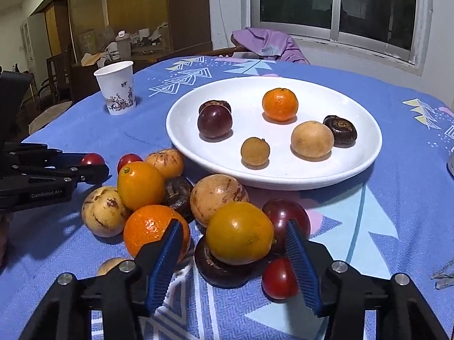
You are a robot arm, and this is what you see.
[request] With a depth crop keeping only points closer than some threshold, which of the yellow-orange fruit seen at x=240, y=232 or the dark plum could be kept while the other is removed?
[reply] the yellow-orange fruit
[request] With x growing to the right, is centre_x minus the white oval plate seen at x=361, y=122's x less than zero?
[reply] yes
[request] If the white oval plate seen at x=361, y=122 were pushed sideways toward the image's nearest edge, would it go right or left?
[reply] right
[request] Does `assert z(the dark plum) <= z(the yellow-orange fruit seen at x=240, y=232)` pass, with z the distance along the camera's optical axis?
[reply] no
